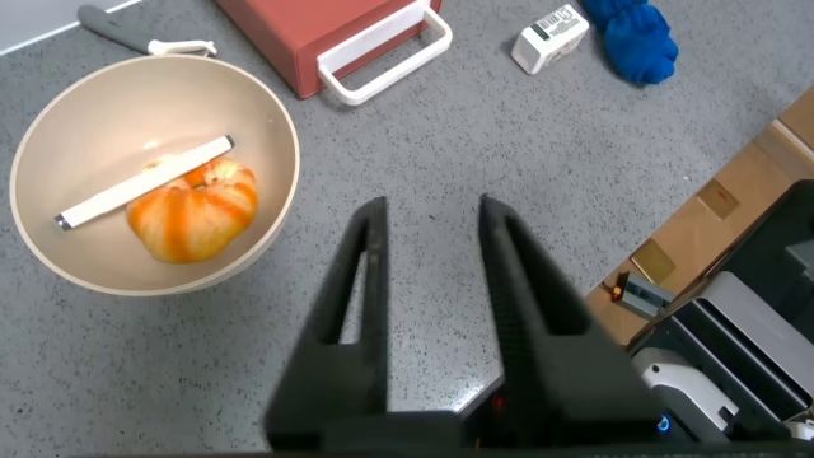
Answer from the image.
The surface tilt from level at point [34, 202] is 73 deg.
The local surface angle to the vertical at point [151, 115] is 23 deg.
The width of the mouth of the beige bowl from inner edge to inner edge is 18.9 cm.
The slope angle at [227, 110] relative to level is 69 deg.
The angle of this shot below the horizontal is 69 deg.
